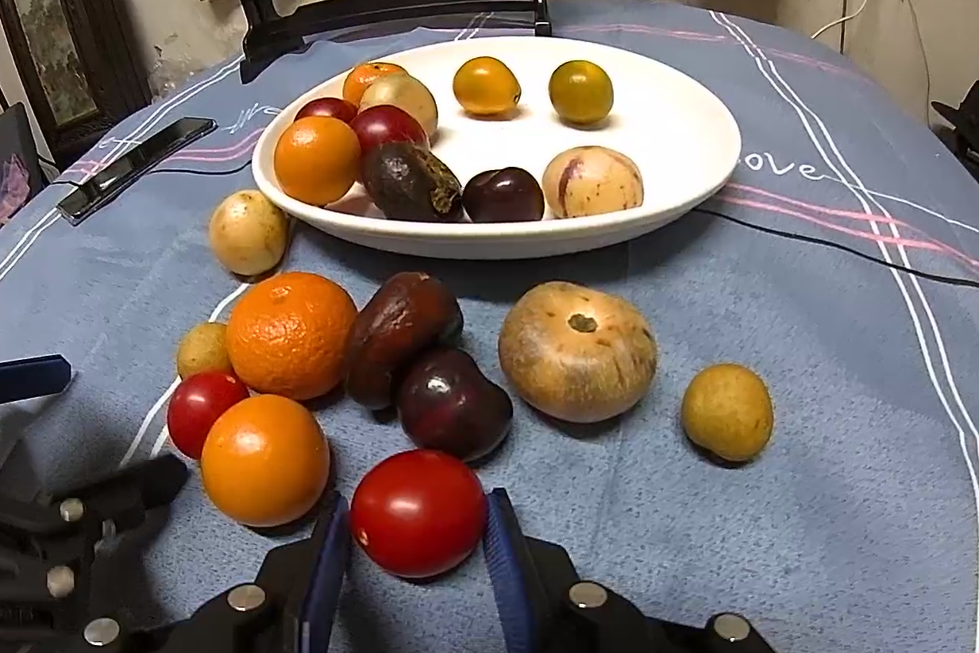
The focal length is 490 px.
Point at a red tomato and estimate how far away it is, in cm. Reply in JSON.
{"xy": [418, 512], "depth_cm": 10.3}
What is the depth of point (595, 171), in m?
0.160
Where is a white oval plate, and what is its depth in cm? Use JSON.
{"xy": [686, 197], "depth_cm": 14.4}
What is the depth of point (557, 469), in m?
0.129
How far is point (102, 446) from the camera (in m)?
0.164
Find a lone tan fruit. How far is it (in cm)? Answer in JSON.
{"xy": [727, 411], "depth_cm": 11.0}
